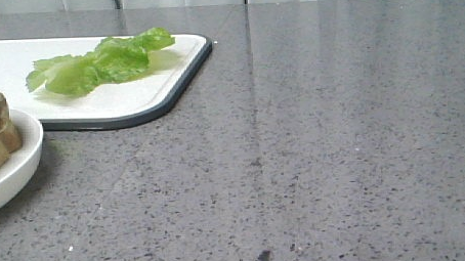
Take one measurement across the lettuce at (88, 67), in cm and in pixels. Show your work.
Physical size: about 14.6 cm
Edges: (28, 87), (175, 41)
Size in pixels = sqrt((175 - 28)^2 + (87 - 41)^2) = 154 px
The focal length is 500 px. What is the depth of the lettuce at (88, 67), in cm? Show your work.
Depth = focal length * physical size / size in pixels = 500 * 14.6 / 154 = 47.4 cm
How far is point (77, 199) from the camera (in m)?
0.297
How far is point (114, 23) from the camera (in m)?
0.689
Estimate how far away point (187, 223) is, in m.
0.267
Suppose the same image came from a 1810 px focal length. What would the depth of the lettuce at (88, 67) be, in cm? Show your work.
Depth = focal length * physical size / size in pixels = 1810 * 14.6 / 154 = 171.6 cm
